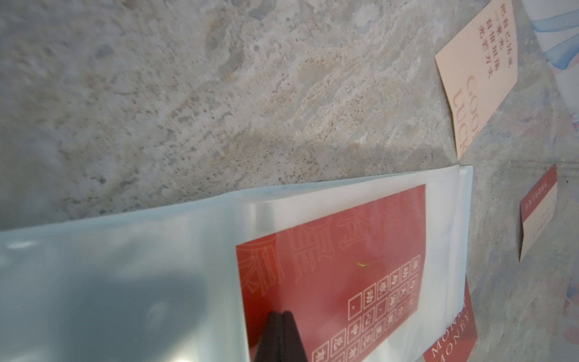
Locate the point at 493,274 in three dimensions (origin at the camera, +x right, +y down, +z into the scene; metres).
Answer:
(0.258, 0.111, 0.308)

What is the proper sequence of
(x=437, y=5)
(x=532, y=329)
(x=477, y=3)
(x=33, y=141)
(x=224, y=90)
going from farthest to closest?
1. (x=532, y=329)
2. (x=477, y=3)
3. (x=437, y=5)
4. (x=224, y=90)
5. (x=33, y=141)

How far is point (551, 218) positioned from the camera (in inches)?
16.63

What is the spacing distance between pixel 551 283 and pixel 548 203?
0.201m

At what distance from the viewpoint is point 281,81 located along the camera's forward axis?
0.122m

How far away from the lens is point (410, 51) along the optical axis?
17.5 centimetres

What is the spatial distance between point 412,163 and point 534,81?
0.859ft

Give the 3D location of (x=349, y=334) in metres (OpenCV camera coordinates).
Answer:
(0.034, 0.081, 0.133)

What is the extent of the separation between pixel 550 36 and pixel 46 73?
20.55 inches

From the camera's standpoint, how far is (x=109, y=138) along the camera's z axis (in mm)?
86

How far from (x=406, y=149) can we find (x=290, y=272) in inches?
5.24

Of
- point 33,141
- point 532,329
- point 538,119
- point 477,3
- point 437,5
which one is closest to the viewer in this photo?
point 33,141

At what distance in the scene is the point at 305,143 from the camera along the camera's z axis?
134 mm

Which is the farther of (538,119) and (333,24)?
(538,119)

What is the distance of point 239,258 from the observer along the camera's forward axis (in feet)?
0.297

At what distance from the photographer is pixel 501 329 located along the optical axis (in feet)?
1.134

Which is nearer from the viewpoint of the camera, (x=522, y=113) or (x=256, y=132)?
(x=256, y=132)

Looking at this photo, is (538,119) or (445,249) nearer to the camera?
(445,249)

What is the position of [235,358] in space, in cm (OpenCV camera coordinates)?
(-2.2, 6.6, 9.2)

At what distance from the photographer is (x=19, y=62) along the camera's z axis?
0.238 ft

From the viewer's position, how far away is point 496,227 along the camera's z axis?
0.296 meters

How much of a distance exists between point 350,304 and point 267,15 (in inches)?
5.71

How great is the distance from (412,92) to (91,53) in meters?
0.190
